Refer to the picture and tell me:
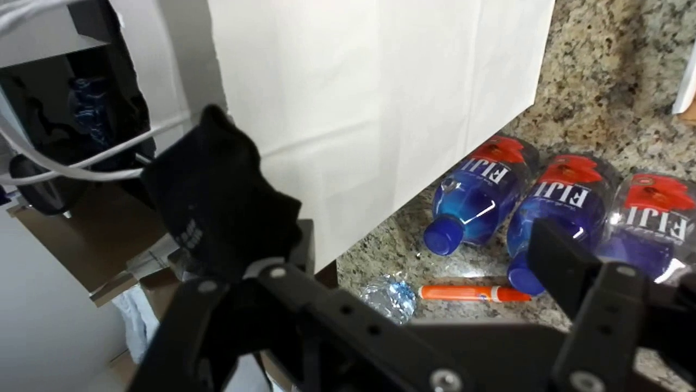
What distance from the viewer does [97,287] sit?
108.86 inches

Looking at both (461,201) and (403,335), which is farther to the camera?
(461,201)

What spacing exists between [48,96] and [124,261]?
4.080 feet

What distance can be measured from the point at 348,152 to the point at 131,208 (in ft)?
11.982

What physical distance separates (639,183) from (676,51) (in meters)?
0.112

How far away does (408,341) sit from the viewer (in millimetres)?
80

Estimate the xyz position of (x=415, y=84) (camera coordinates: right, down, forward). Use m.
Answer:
(0.038, -0.067, 0.237)

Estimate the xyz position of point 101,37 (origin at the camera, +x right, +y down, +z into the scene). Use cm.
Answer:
(-71.0, -45.3, 113.7)

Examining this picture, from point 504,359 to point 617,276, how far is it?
0.053m

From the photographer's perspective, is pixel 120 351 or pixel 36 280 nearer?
pixel 36 280

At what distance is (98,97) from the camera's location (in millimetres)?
2386

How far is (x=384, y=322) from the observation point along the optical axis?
0.088 meters

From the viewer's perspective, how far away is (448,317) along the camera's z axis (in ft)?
1.587

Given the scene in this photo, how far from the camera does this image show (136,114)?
269.5 centimetres

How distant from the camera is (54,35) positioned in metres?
1.183

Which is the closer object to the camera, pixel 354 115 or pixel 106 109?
pixel 354 115

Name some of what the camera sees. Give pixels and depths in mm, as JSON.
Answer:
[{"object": "black sock", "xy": [217, 196], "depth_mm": 143}, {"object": "orange marker", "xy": [472, 293], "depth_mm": 418}]

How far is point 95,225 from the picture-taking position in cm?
318.8
